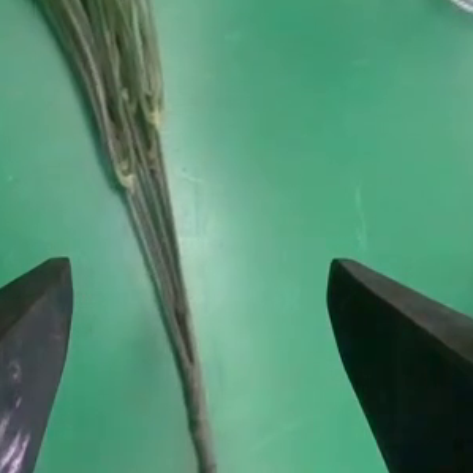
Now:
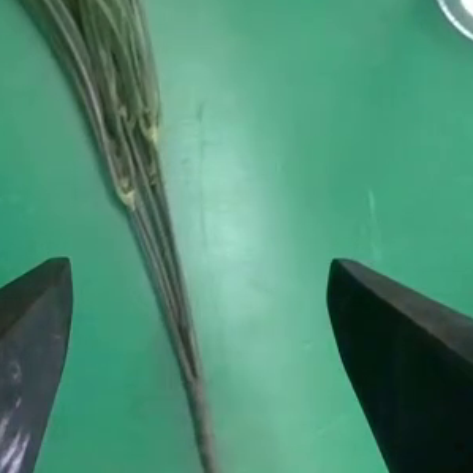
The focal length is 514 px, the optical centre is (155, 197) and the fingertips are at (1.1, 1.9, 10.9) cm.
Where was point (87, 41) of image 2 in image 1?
[92, 20]
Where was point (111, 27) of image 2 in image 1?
[117, 7]
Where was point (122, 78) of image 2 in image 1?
[125, 59]
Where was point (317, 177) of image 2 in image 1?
[305, 167]
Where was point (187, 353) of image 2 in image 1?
[184, 340]
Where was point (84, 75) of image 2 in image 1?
[88, 54]
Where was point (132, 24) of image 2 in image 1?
[137, 5]
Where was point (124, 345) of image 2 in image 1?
[119, 331]
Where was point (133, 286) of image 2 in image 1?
[128, 272]
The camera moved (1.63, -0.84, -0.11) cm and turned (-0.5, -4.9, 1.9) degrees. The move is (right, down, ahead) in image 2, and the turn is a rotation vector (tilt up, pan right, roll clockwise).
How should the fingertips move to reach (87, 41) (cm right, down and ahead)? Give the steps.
In image 1: (92, 20)
Lens distortion: small
With the camera's turn undone = (92, 20) rotated by (0.5, 4.9, -1.9) degrees = (130, 18)
Parallax in x = 130 − 87 = 43 px
Pixels from centre = 130 − 155 = -25 px
Depth = (focal length × move right − pixels from centre × move ahead) / parallax = (514 × 1.63 − (-25) × (-0.11)) / 43 = (837.82 − 2.75) / 43 = 835.07 / 43 = 19.4 cm
Right of the camera = (x − centre x) × depth / focal length = (87 − 155) × 19.4 / 514 = -2.6 cm
Down from the camera = (y − centre y) × depth / focal length = (41 − 197) × 19.4 / 514 = -5.9 cm
Offset = (right, down, depth) − fingertips = (-2.6, -5.9, 19.4) − (1.1, 1.9, 10.9) = (-3.7, -7.8, 8.5) cm
Between the fingers? no
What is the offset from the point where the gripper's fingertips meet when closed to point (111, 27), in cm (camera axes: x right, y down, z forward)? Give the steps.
In image 1: (117, 7)
Lens distortion: small
With the camera's turn undone = (117, 7) rotated by (0.5, 4.9, -1.9) degrees = (155, 3)
Parallax in x = 155 − 111 = 44 px
Pixels from centre = 155 − 155 = 0 px
Depth = (focal length × move right − pixels from centre × move ahead) / parallax = (514 × 1.63 − 0 × (-0.11)) / 44 = (837.82 − 0) / 44 = 837.82 / 44 = 19.0 cm
Right of the camera = (x − centre x) × depth / focal length = (111 − 155) × 19.0 / 514 = -1.6 cm
Down from the camera = (y − centre y) × depth / focal length = (27 − 197) × 19.0 / 514 = -6.3 cm
Offset = (right, down, depth) − fingertips = (-1.6, -6.3, 19.0) − (1.1, 1.9, 10.9) = (-2.7, -8.2, 8.1) cm
Between the fingers? no
